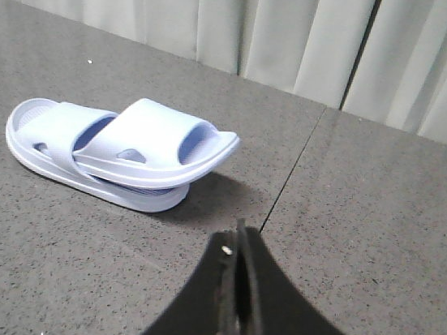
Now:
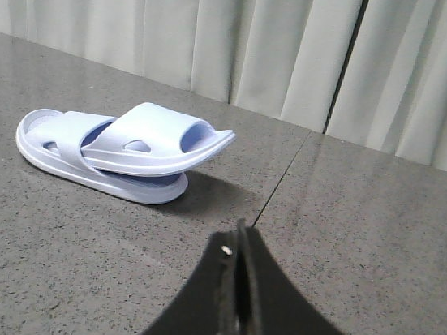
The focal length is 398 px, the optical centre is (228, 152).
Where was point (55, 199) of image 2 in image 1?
[49, 208]
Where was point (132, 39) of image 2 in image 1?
[132, 3]
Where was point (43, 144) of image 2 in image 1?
[34, 145]
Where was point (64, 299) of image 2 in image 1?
[55, 334]
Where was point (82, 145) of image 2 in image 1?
[74, 149]
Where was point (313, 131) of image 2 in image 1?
[329, 107]
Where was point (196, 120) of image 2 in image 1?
[198, 121]
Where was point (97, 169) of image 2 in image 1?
[92, 176]
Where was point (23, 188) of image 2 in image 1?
[14, 196]
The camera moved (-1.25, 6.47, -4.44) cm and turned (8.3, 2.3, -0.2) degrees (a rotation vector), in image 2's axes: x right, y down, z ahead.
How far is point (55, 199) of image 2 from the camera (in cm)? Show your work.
Same point in image 1: (49, 208)
Lens distortion: small
Without the rotation = (49, 208) rotated by (-8.3, -2.3, 0.2) degrees = (23, 269)
Parallax in y = 269 - 199 = 70 px
Pixels from centre = 269 - 152 = 117 px
Depth = (focal length · move down - pixels from centre · move ahead) / parallax = (398 · 6.47 - 117 · (-4.44)) / 70 = (2575.06 - (-519.48)) / 70 = 3094.54 / 70 = 44.2 cm
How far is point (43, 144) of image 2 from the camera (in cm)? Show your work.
Same point in image 1: (34, 145)
Lens distortion: small
Without the rotation = (34, 145) rotated by (-8.3, -2.3, 0.2) degrees = (12, 203)
Parallax in y = 203 - 144 = 59 px
Pixels from centre = 203 - 152 = 51 px
Depth = (focal length · move down - pixels from centre · move ahead) / parallax = (398 · 6.47 - 51 · (-4.44)) / 59 = (2575.06 - (-226.44)) / 59 = 2801.5 / 59 = 47.5 cm
